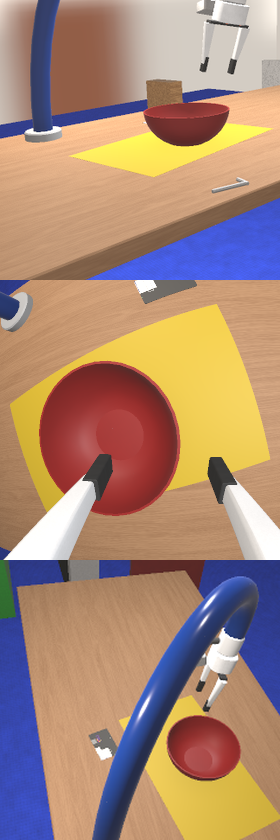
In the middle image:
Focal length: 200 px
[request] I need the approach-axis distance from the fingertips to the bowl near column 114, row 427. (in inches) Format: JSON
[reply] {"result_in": 5.8}
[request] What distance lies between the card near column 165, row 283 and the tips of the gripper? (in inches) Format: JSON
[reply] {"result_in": 10.8}
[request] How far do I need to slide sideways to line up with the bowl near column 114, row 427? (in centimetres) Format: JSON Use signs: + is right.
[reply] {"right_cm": -6.7}
